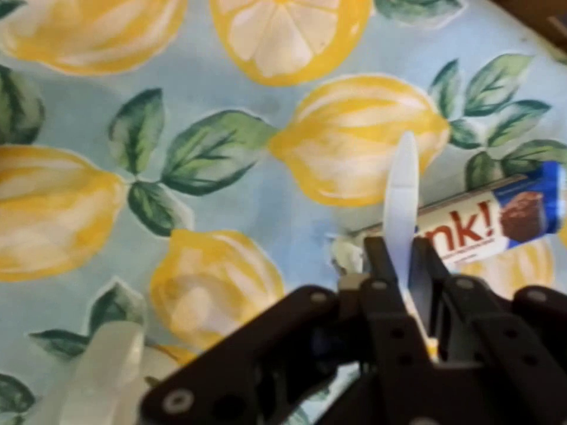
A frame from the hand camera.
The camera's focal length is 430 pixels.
Say whether the knife at (x=404, y=203) is located less than 8 cm from the camera that shot this. no
distance from camera to the spot at (x=289, y=274) (cm)? 23.8 cm
The spot at (x=215, y=339) closer than the spot at (x=175, y=92)? no
How far is the packet at (x=473, y=226) from me, looking through this camera (cm)? 21.9 cm
Quick one: depth of the tablecloth at (x=272, y=219) (cm)? 22.6 cm
which is deeper the spot at (x=386, y=284) or the spot at (x=198, y=346) the spot at (x=198, y=346)
